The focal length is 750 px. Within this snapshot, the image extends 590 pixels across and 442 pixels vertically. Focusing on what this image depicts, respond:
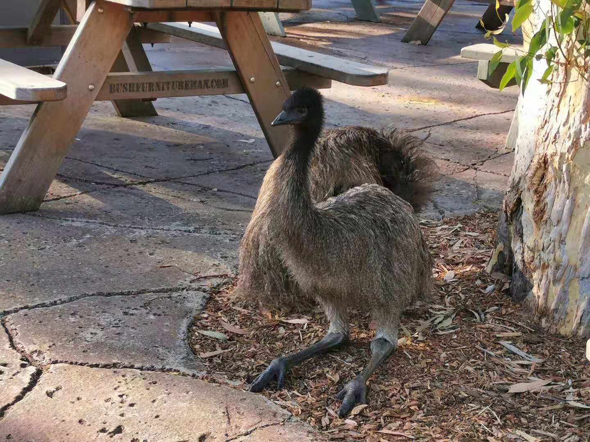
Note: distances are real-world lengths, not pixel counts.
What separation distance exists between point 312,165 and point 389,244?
65 cm

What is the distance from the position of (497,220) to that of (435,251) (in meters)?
0.55

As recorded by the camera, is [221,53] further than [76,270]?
Yes

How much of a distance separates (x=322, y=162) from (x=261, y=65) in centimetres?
107

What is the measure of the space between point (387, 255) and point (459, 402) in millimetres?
583

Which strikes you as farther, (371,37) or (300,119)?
(371,37)

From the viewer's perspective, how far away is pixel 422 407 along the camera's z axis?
2350 mm

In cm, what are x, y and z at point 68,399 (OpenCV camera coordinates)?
(-67, 53, 224)

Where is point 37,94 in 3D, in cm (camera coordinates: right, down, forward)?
(-106, -52, 309)

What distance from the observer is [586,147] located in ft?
8.61

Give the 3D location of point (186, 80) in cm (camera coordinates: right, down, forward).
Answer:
(-58, -75, 403)

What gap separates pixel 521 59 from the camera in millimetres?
2416

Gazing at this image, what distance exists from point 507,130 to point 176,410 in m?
4.19

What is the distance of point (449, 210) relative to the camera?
410 centimetres

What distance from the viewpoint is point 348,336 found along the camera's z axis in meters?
2.74

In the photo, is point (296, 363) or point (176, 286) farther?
point (176, 286)

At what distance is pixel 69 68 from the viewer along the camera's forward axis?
3572 mm

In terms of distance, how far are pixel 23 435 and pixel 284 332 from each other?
1068mm

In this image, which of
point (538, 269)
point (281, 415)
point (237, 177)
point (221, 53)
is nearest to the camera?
point (281, 415)

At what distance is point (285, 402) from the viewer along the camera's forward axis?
237cm

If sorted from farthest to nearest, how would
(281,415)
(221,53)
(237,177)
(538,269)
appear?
(221,53) > (237,177) > (538,269) > (281,415)

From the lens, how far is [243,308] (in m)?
2.97

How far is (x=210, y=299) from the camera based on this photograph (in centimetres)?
300
